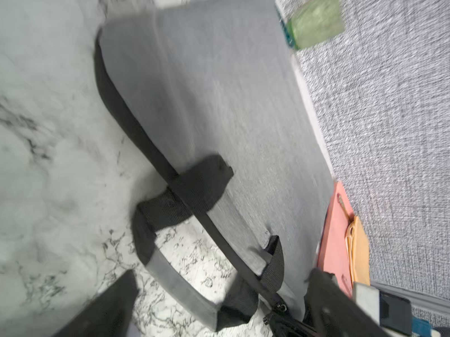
Only counting the approach direction, the grey laptop bag near x=220, y=102 is forward of the fingertip plane by 14.3 cm.
On the wrist cam picture, the grey laptop bag near x=220, y=102 is away from where the fingers aim, vertically, by 5.8 cm up.
The horizontal offset in the image from the tool tip to the grey laptop bag near x=220, y=102 is 0.4 cm to the right.
